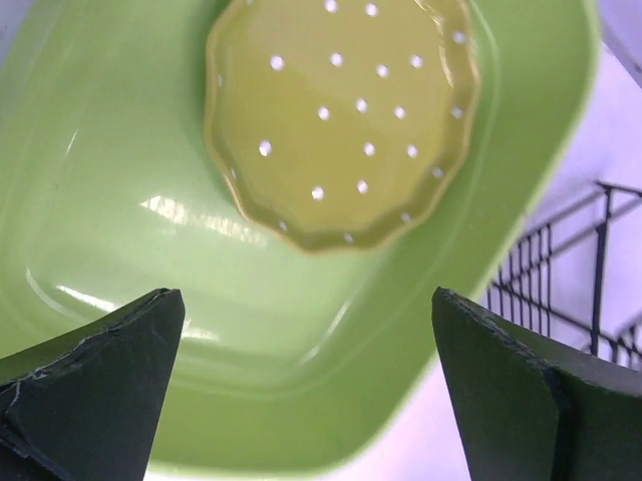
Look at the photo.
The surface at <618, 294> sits 539 mm from the camera.
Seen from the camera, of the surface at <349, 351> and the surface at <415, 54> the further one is the surface at <349, 351>.
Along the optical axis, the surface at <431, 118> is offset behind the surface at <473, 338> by 203 mm.
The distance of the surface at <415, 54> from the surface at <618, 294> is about 433 mm.
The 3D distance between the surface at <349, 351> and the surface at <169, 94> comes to 229 mm.
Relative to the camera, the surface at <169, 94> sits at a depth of 241 mm.
